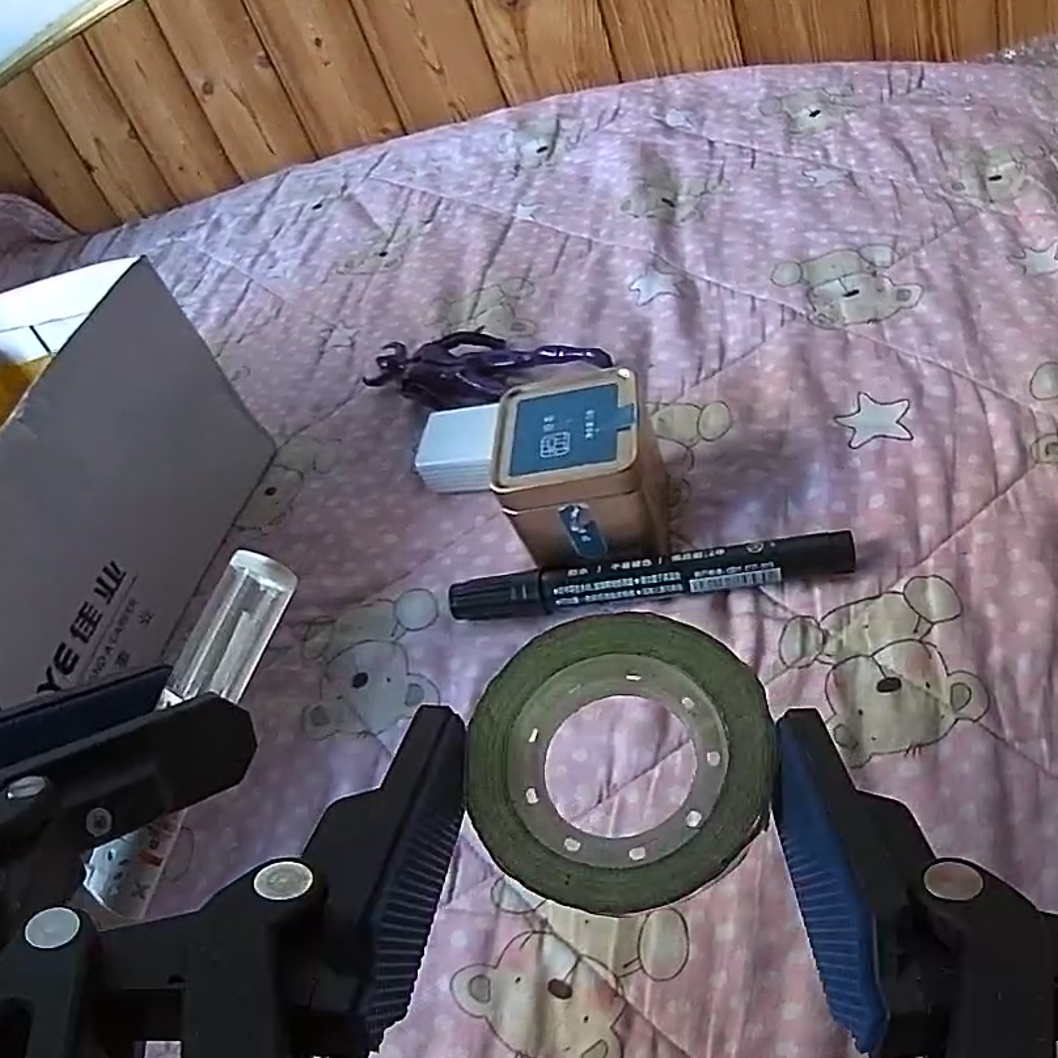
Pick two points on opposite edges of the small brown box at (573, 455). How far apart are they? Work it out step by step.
Real size ≈ 6.0 cm
Edge pixels: (561, 380), (591, 561)
Size in the image = √((591 − 561)² + (561 − 380)²) = 183 px
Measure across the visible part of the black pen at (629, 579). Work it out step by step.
Real size ≈ 13.4 cm
Edge pixels: (450, 603), (855, 550)
Size in the image = √((855 − 450)² + (603 − 550)²) = 408 px
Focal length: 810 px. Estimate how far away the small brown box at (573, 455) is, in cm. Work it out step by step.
Depth = focal length × real size ÷ size in the image = 810 × 6.0 ÷ 183 = 26.6 cm
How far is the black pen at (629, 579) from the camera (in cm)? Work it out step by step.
Depth = focal length × real size ÷ size in the image = 810 × 13.4 ÷ 408 = 26.6 cm
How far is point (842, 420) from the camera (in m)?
0.29
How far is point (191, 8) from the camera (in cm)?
49.8
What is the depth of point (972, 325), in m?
0.30
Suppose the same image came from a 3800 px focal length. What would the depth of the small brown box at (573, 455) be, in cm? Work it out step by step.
Depth = focal length × real size ÷ size in the image = 3800 × 6.0 ÷ 183 = 124.6 cm
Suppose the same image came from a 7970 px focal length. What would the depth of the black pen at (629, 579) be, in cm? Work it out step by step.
Depth = focal length × real size ÷ size in the image = 7970 × 13.4 ÷ 408 = 261.8 cm
